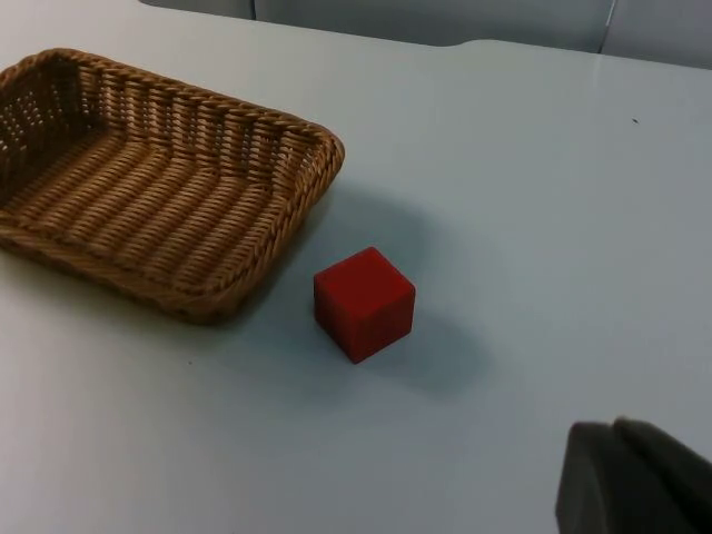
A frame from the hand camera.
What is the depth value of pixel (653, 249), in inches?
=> The camera is 21.4 inches from pixel (653, 249).
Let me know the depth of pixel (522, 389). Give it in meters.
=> I'd estimate 0.456 meters.
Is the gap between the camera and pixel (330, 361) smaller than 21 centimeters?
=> No
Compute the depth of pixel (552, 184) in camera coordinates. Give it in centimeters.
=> 59.7 centimeters or so.
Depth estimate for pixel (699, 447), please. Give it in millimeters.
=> It's roughly 429 millimeters from the lens.
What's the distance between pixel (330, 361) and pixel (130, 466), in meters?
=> Roughly 0.143 meters.
